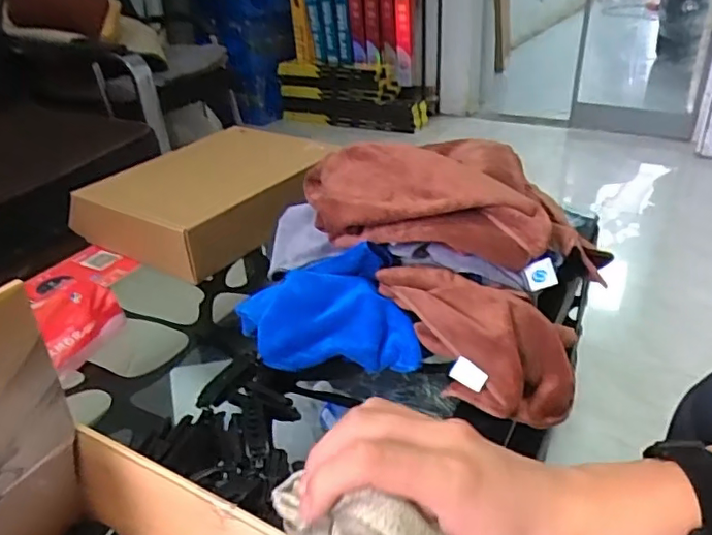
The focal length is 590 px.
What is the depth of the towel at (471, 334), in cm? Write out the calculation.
Edge pixels: (377, 278), (568, 339)
Actual span ≈ 20.6 cm
Span in pixels = √((568 − 377)² + (339 − 278)²) = 201 px
Depth = focal length × actual span ÷ span in pixels = 590 × 20.6 ÷ 201 = 60.5 cm
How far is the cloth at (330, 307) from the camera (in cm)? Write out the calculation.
Edge pixels: (237, 315), (409, 315)
Actual span ≈ 18.4 cm
Span in pixels = 409 − 237 = 172 px
Depth = focal length × actual span ÷ span in pixels = 590 × 18.4 ÷ 172 = 63.1 cm
